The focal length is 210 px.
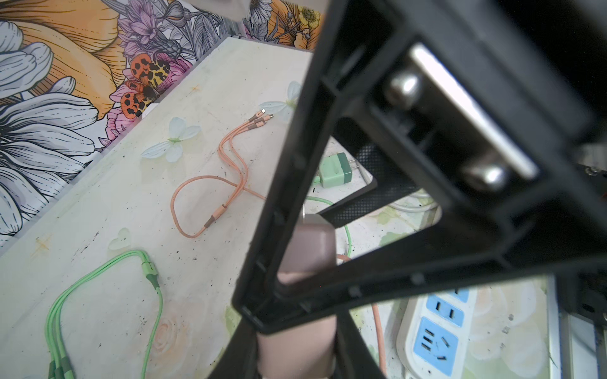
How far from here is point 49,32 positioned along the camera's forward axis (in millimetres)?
339

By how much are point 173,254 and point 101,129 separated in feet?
1.09

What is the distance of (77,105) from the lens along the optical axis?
398 millimetres

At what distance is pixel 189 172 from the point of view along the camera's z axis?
0.38m

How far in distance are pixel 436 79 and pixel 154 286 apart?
1.162 feet

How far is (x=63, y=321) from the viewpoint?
28.3 centimetres

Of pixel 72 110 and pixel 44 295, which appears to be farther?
pixel 72 110

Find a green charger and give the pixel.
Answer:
(335, 171)

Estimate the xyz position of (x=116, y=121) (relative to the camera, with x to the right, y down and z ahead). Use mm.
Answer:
(-390, -124, 464)

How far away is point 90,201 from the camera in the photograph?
0.38 meters

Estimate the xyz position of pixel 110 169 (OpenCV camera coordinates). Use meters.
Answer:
(-0.353, -0.023, 0.406)

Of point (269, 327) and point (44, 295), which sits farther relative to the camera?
point (44, 295)

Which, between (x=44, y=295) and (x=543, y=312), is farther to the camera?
(x=44, y=295)

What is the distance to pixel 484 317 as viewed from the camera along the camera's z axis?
0.24m

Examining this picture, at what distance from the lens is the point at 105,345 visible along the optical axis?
264mm

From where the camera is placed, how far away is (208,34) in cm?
59.2

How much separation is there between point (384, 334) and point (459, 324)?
74mm

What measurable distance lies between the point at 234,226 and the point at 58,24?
42.0 centimetres

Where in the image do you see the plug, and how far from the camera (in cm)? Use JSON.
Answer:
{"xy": [308, 245], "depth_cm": 6.8}

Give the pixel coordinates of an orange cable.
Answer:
[230, 154]
